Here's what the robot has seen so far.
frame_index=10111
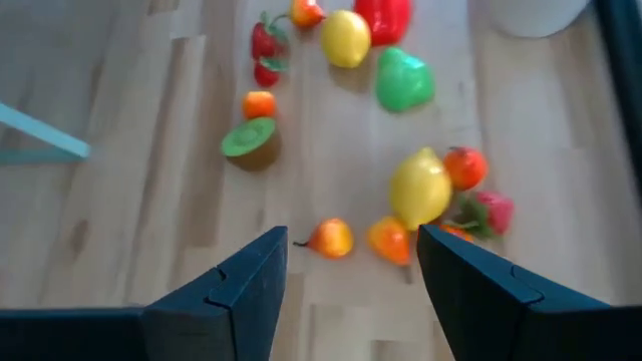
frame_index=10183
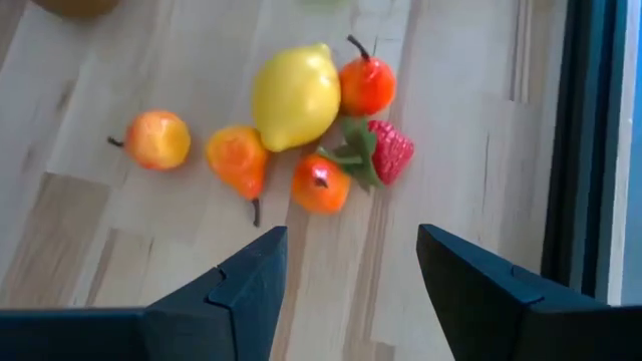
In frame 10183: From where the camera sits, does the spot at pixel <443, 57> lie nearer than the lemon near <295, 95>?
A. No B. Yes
A
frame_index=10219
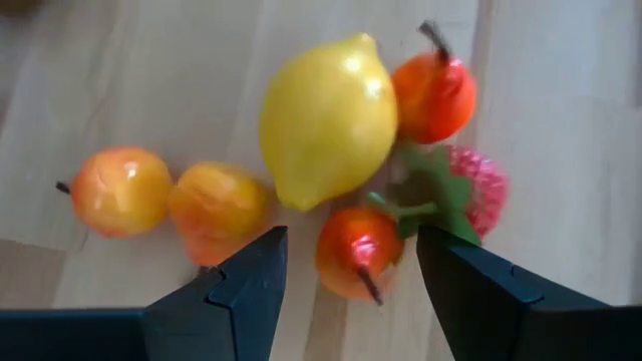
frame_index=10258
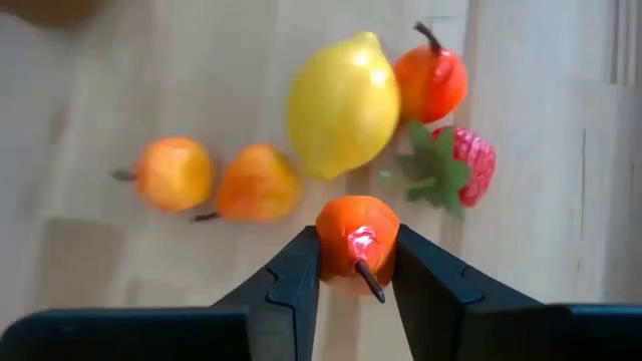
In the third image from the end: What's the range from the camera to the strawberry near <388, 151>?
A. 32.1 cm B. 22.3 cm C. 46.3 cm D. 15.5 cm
D
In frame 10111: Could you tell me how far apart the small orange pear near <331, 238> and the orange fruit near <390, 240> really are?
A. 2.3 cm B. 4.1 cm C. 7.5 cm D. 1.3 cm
B
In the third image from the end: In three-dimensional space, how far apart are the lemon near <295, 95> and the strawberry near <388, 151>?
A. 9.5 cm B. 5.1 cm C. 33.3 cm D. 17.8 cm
B
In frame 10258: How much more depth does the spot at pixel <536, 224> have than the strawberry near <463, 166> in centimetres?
2.3 cm
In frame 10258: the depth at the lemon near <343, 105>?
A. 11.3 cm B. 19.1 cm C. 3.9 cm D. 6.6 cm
A
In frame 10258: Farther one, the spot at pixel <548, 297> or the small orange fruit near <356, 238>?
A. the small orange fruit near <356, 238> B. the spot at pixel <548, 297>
B
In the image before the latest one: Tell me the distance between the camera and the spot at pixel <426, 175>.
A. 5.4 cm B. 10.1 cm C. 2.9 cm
B
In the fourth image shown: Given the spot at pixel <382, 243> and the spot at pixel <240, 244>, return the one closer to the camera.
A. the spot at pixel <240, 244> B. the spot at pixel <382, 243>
B
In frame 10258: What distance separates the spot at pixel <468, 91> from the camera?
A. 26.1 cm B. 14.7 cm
B
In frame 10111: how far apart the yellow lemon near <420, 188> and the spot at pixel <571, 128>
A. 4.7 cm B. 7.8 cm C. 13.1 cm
C
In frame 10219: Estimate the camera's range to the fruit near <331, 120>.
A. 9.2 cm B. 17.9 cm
A
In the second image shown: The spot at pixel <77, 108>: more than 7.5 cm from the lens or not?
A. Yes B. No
A
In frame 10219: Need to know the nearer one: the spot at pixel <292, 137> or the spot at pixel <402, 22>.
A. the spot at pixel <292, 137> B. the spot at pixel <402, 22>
A
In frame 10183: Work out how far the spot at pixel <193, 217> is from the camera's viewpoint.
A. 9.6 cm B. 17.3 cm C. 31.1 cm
B
